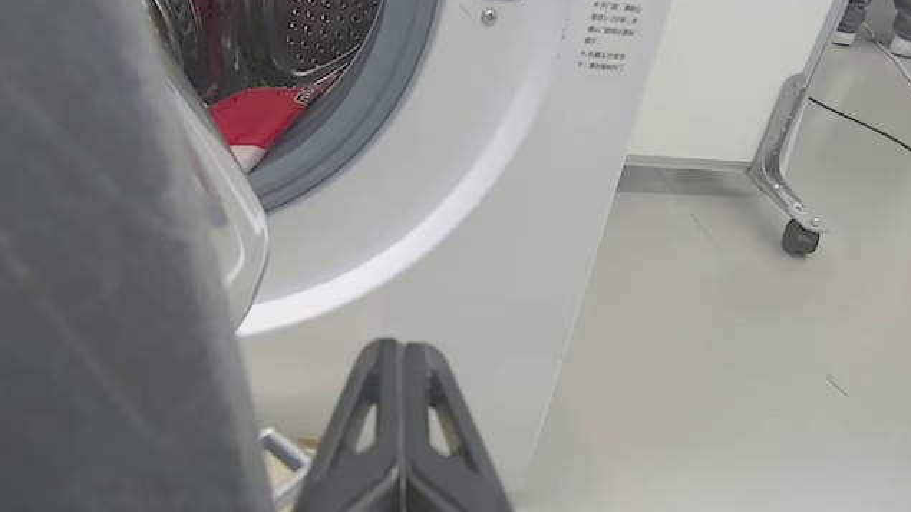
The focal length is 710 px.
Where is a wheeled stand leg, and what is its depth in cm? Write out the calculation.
Position in the image: (805, 225)
Opposite edges: (774, 105), (793, 255)
Size in pixels = √((793 - 774)² + (255 - 105)²) = 151 px
Physical size ≈ 24.8 cm
Distance = focal length × physical size / size in pixels = 710 × 24.8 / 151 = 116.6 cm
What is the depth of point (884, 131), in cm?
159.6
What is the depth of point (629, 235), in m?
1.11
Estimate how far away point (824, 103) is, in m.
1.70
